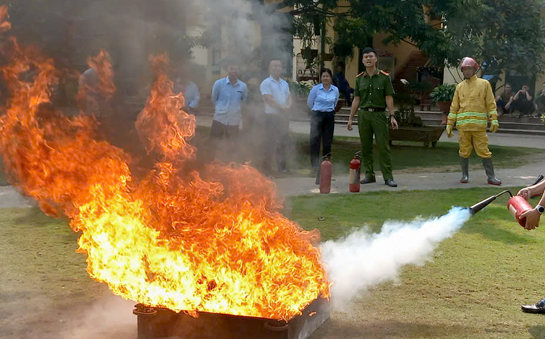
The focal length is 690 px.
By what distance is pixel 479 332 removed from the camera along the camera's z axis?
504 centimetres

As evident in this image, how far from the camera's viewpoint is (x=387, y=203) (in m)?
9.94

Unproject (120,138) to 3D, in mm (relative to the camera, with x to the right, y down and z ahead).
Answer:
(-1313, -270, 5960)

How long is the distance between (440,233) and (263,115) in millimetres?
5336

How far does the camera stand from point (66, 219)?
8628mm

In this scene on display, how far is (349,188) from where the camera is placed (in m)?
10.9

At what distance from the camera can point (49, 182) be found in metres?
5.49

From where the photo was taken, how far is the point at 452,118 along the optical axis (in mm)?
11360

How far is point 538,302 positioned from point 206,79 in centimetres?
450

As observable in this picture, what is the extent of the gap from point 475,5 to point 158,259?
1104 centimetres

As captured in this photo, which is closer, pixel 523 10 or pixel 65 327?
pixel 65 327

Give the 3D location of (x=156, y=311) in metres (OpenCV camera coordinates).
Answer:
(-0.81, 0.99, 4.79)

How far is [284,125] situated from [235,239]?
6447mm

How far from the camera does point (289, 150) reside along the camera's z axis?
13.1m

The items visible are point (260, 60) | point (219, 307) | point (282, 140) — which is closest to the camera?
point (219, 307)

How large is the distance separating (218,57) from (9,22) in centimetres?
260

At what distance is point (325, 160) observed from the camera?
10617 mm

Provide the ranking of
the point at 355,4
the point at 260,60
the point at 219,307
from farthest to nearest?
the point at 355,4, the point at 260,60, the point at 219,307

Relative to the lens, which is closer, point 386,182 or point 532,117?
point 386,182

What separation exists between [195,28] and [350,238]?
9.11 ft

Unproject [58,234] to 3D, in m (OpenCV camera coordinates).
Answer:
(-2.48, 0.76, 8.00)

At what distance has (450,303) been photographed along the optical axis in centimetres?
570

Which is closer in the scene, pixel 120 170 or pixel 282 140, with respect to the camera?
pixel 120 170
